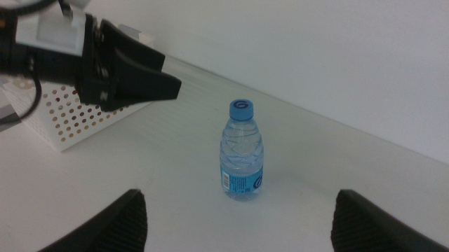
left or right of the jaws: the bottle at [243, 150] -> right
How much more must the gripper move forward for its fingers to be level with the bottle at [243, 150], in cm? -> 29.8 cm
